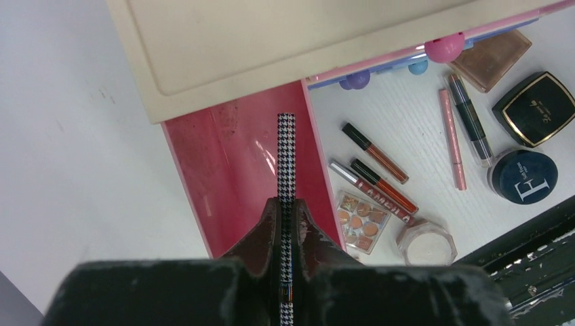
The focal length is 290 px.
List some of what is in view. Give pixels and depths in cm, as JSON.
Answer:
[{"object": "slim tubes", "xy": [384, 159], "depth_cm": 36.2}, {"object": "houndstooth tube", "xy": [287, 153], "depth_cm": 12.6}, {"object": "octagonal jar", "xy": [426, 242], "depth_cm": 36.4}, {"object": "tabletop", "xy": [68, 136], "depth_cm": 40.0}, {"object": "eyeshadow palette", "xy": [363, 221], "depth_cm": 38.7}, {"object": "beige box", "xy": [270, 47], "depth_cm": 12.7}]

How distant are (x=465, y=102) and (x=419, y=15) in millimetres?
261

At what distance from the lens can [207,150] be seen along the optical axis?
0.613 feet

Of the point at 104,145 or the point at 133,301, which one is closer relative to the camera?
the point at 133,301

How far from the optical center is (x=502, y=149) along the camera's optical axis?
356 millimetres

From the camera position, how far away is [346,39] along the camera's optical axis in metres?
0.124

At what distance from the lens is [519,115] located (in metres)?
0.329

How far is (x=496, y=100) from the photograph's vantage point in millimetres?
344

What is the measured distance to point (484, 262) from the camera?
39.2cm

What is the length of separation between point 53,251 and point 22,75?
0.847 ft

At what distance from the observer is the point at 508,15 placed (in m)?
0.117

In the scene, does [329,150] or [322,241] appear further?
[329,150]

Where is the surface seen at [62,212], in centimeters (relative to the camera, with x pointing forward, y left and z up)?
(42.7, 33.8, -7.1)

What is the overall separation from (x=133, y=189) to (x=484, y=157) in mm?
461

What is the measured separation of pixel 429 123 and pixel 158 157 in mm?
353

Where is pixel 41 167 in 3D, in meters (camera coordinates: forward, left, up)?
(0.414, 0.357, -0.005)

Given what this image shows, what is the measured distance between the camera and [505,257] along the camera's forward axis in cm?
38.9

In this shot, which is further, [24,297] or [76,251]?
[24,297]
